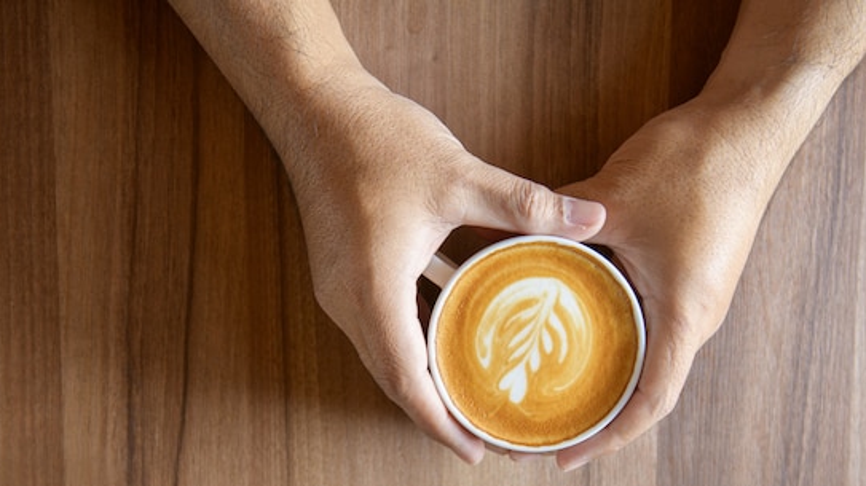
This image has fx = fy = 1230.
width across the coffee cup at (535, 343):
9.1 cm.
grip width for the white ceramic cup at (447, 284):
9.1 cm.
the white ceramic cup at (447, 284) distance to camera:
50.7 cm.
